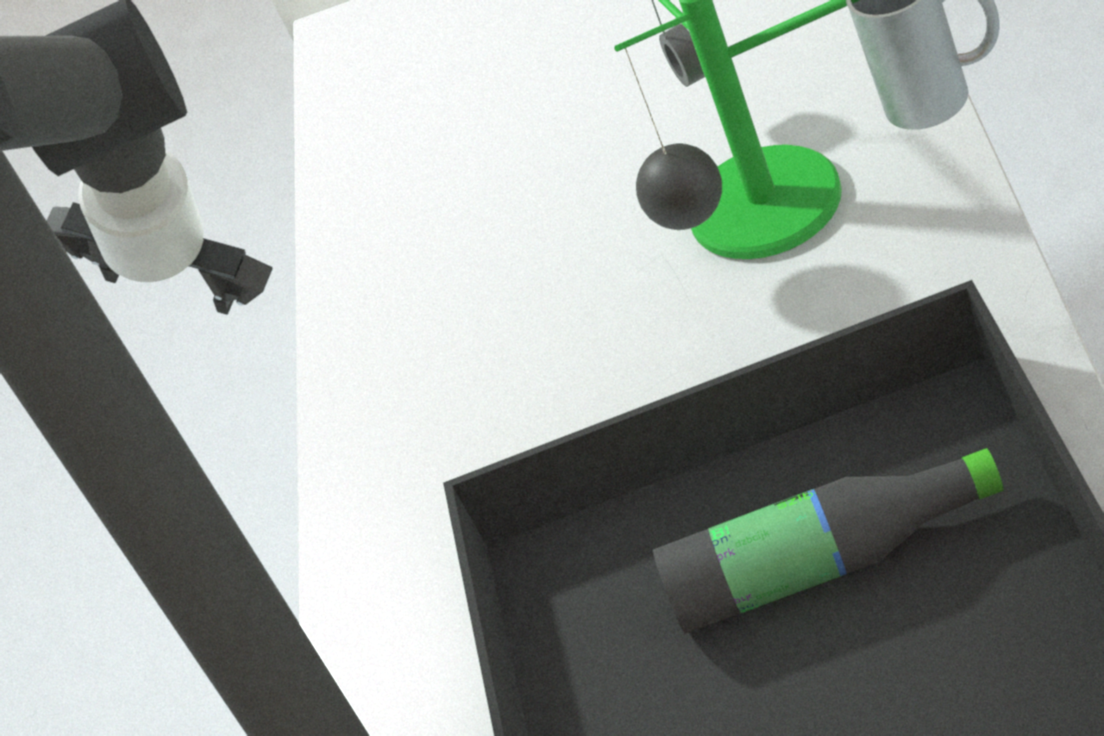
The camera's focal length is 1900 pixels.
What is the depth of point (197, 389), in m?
3.00
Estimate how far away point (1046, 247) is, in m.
2.60
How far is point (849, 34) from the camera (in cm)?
168.4
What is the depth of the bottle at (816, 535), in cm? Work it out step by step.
True span ≈ 23.1 cm
Edge pixels: (666, 592), (996, 469)
Apparent span = √((996 - 666)² + (592 - 469)²) = 352 px
Depth = focal length · true span / apparent span = 1900 · 23.1 / 352 = 124.7 cm
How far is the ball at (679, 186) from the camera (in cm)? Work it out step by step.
True span ≈ 6.5 cm
Edge pixels: (679, 143), (679, 229)
Apparent span = 229 - 143 = 86 px
Depth = focal length · true span / apparent span = 1900 · 6.5 / 86 = 143.6 cm
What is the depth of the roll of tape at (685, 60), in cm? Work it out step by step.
True span ≈ 4.8 cm
Edge pixels: (670, 30), (695, 81)
Apparent span = √((695 - 670)² + (81 - 30)²) = 57 px
Depth = focal length · true span / apparent span = 1900 · 4.8 / 57 = 160.0 cm
